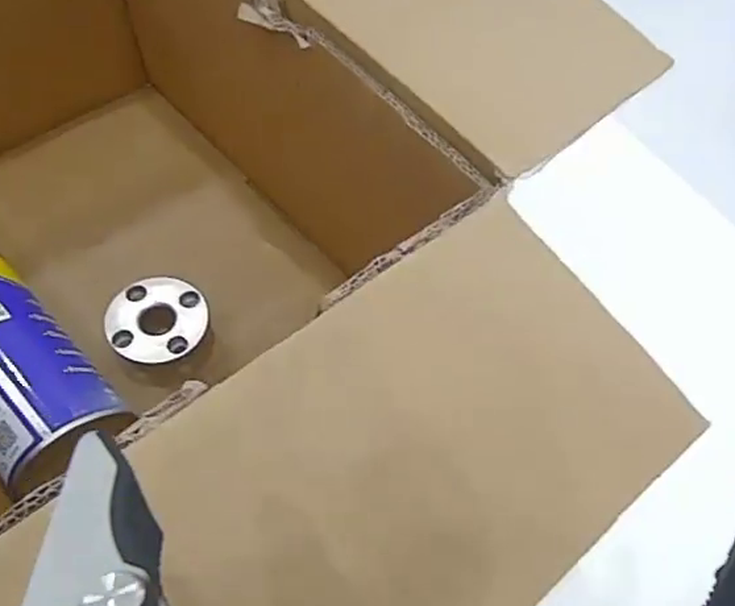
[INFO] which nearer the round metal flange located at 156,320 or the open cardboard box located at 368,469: the open cardboard box
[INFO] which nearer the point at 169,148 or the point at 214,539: the point at 214,539
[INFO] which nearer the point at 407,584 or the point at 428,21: the point at 407,584
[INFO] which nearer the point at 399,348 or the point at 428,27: the point at 399,348
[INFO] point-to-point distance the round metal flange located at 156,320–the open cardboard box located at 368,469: 8.9 in
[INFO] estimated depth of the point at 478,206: 10.1 in
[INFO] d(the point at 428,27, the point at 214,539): 9.3 in
